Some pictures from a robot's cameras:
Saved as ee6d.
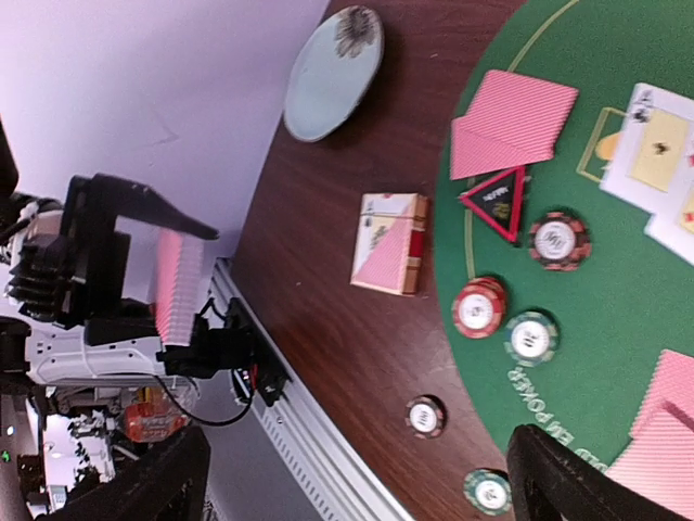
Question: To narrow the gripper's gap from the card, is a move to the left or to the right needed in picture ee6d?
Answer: right

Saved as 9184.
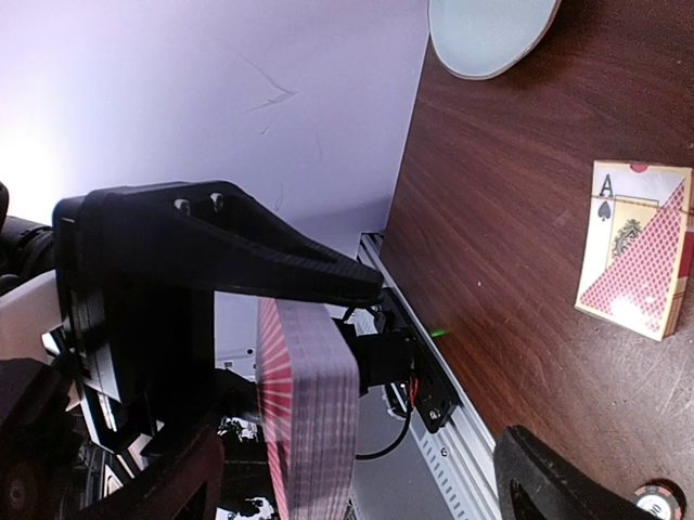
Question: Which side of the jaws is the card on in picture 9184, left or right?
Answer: right

